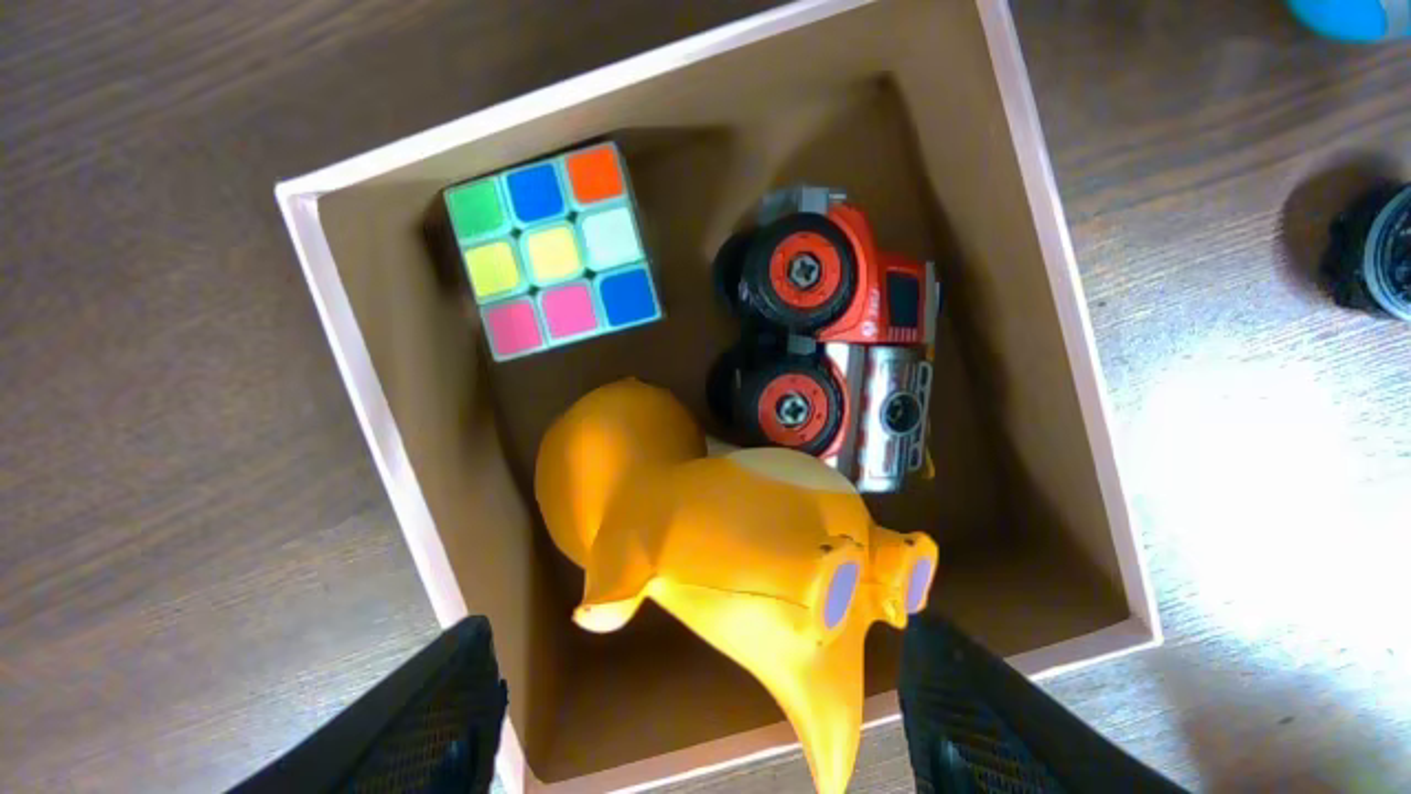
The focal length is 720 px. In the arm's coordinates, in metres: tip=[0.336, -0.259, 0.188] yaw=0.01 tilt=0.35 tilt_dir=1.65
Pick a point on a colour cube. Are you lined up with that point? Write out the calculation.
Colour cube: pixel (545, 232)
Spot straight below the gripper: (716, 469)
Error right in the image ≈ -0.054 m
Error up in the image ≈ 0.072 m
Image right, in the arm's axes = (cos(yaw), sin(yaw)) = (cos(0.01), sin(0.01)) = (1.000, 0.010)
Image up, in the arm's axes = (-sin(yaw), cos(yaw)) = (-0.010, 1.000)
Move = error right × image right + error up × image up = -0.054 × (1.000, 0.010) + 0.072 × (-0.010, 1.000) = (-0.055, 0.071) m
New position = tip + move = (0.336, -0.259) + (-0.055, 0.071) = (0.281, -0.188) m
Length of the move = √((-0.055)² + 0.071²) = 0.090 m
Lined up (within 0.02 m)? 0.090 ≥ 0.02, so no
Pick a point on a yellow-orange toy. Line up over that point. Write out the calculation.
Yellow-orange toy: pixel (737, 537)
Spot straight below the gripper: (716, 469)
Error right in the image ≈ 0.006 m
Error up in the image ≈ -0.017 m
Image right, in the arm's axes = (cos(yaw), sin(yaw)) = (cos(0.01), sin(0.01)) = (1.000, 0.010)
Image up, in the arm's axes = (-sin(yaw), cos(yaw)) = (-0.010, 1.000)
Move = error right × image right + error up × image up = 0.006 × (1.000, 0.010) + (-0.017) × (-0.010, 1.000) = (0.006, -0.017) m
New position = tip + move = (0.336, -0.259) + (0.006, -0.017) = (0.342, -0.276) m
Length of the move = √(0.006² + (-0.017)²) = 0.018 m
Lined up already (within 0.02 m)? 0.018 < 0.02, so yes
